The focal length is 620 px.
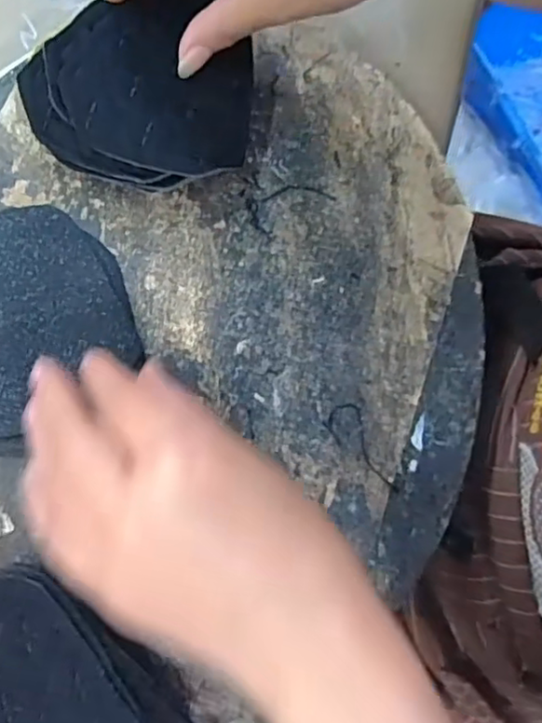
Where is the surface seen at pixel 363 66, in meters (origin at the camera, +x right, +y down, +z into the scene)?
(0.045, -0.159, 0.346)

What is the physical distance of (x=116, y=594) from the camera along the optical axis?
7.92 inches

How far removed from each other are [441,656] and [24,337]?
284 mm

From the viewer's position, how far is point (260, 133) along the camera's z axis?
0.326 metres

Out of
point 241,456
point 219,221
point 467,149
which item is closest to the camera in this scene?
point 241,456

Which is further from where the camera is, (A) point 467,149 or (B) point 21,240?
(A) point 467,149

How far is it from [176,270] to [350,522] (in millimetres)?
142

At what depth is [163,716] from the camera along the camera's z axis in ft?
0.766

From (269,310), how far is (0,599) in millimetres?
174

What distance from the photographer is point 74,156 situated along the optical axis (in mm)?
285

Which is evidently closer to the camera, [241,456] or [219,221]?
[241,456]

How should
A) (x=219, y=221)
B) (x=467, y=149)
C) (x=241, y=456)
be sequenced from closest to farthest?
1. (x=241, y=456)
2. (x=219, y=221)
3. (x=467, y=149)

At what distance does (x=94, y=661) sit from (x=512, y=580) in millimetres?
209

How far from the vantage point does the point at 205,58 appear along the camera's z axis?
29.3 cm

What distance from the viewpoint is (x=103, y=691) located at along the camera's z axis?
225 millimetres

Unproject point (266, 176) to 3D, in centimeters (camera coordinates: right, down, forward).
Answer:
(-0.6, -9.5, 32.1)

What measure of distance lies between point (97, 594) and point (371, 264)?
203 mm

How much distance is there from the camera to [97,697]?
22.4 cm

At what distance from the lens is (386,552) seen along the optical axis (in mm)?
290

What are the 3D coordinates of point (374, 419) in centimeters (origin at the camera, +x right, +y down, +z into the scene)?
(4.4, 2.7, 30.3)

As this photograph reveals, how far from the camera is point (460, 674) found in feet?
1.206

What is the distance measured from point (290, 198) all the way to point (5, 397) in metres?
0.172
